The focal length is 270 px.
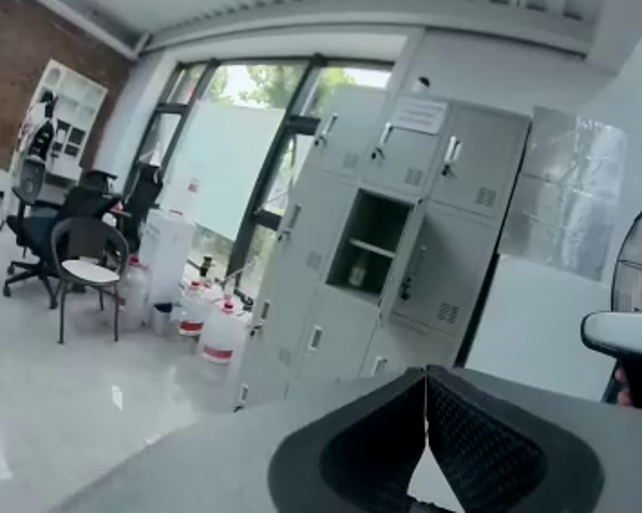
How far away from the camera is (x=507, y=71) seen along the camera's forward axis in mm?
1138

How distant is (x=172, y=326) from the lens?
6.676ft

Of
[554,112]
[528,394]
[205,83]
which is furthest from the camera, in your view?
[205,83]

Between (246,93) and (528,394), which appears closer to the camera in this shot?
(528,394)

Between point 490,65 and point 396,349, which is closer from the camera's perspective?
point 396,349

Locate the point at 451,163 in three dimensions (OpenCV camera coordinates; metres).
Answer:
(0.471, -0.352, 0.900)

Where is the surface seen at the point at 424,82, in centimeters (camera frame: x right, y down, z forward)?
(40.9, -77.5, 100.1)

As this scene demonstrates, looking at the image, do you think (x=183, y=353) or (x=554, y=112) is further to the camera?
(x=183, y=353)

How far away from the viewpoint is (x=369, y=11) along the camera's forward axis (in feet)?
4.982

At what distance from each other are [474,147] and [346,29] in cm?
165.3

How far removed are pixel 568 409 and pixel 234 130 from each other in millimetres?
3132

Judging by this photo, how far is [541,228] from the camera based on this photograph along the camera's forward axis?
78.2cm

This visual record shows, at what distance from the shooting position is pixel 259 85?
2642 mm

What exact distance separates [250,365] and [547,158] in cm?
160.6

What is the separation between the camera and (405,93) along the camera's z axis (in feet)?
3.323

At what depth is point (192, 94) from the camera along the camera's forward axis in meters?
3.095

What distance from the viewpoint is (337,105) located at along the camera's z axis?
1.183 meters

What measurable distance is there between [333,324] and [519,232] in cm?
81.8

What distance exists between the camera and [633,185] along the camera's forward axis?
758 mm

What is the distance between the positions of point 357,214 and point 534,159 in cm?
76.6

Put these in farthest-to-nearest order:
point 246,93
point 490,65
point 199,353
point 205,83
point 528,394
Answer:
point 205,83
point 246,93
point 199,353
point 490,65
point 528,394

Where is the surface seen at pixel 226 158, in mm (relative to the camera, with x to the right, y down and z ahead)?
(-974, -956, 2733)

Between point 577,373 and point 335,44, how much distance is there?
2.665 metres
